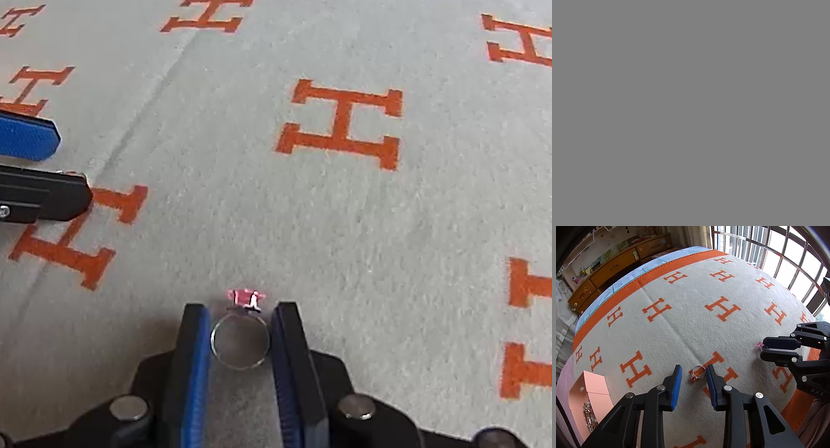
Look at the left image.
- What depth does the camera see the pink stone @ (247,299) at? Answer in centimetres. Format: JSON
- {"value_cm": 13.0}
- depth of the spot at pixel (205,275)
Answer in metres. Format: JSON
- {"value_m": 0.147}
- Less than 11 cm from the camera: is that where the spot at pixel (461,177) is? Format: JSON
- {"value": false}
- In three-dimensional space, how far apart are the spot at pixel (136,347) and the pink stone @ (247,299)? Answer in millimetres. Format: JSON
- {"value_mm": 38}
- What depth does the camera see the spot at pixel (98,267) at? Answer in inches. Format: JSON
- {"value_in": 6.0}
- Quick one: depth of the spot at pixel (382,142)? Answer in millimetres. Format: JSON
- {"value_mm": 170}
